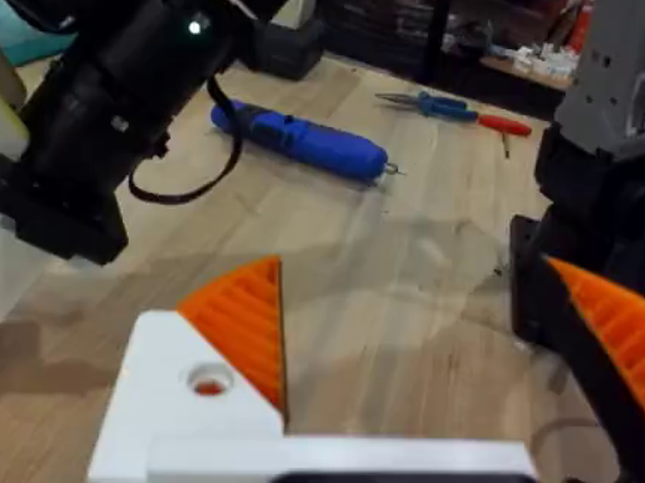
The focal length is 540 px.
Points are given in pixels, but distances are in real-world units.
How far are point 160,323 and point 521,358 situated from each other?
36.6 centimetres

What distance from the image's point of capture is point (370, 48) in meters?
1.774

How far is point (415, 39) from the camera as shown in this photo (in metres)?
1.814

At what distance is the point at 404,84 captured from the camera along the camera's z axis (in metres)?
0.944

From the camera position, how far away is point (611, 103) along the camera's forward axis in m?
0.372

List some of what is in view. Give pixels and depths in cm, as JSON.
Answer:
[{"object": "screwdriver", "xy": [300, 136], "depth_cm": 59.5}]

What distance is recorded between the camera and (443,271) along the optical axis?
19.66 inches

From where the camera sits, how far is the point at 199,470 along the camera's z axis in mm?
82

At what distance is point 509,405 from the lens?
38.2cm

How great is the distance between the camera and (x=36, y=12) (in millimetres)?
218

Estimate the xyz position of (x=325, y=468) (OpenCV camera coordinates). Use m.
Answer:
(0.000, 0.034, 0.083)

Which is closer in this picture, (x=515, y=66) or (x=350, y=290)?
(x=350, y=290)

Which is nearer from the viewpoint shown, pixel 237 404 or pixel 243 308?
pixel 237 404

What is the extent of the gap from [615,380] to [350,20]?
6.221ft

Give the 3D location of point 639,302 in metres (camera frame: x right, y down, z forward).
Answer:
(0.081, 0.016, 0.146)

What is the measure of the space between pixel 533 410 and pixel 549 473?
4.9cm

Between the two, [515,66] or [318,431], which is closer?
[318,431]

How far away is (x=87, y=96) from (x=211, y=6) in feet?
0.221
